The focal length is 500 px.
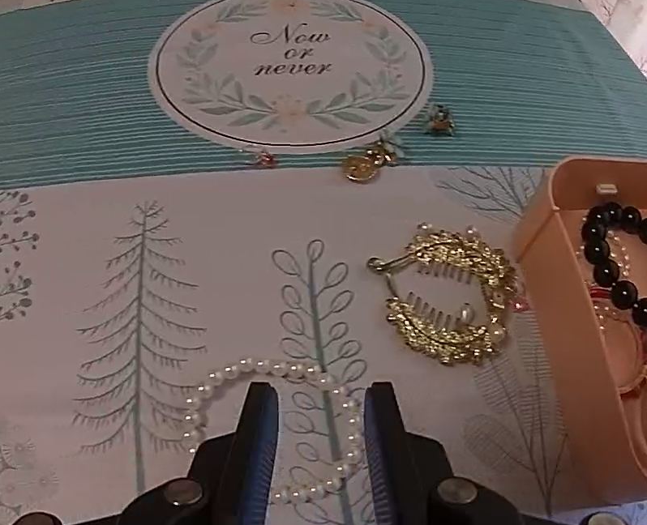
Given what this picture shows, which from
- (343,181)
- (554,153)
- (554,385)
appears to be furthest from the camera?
(554,153)

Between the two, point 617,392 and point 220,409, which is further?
point 220,409

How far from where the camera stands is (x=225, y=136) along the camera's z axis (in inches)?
11.37

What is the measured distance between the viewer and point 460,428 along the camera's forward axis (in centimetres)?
21.0

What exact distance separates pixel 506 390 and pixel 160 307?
0.170 metres

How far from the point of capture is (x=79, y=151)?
27.7cm

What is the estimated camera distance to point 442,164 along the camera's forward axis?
11.40 inches

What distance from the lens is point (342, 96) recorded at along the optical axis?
12.38 inches

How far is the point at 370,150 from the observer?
287mm

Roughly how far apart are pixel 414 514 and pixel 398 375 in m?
0.147

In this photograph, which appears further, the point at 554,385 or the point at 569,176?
the point at 569,176

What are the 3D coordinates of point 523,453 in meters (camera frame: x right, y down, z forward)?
(0.092, 0.088, 0.205)

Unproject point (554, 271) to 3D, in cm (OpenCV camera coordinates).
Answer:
(11.0, 0.4, 22.0)

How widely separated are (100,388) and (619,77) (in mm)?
463

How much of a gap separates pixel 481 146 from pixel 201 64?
19.8 cm

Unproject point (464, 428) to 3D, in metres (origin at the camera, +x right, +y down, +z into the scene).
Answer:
(0.064, 0.075, 0.210)

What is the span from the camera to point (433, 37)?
36.2 cm

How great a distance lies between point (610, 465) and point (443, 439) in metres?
0.077

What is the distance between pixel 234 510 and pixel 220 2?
1.307 feet

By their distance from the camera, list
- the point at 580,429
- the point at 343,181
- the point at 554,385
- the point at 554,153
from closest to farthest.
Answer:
the point at 580,429, the point at 554,385, the point at 343,181, the point at 554,153

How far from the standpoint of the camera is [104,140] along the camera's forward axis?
28.3 centimetres

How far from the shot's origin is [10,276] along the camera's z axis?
0.230 metres

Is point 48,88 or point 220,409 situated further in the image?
point 48,88
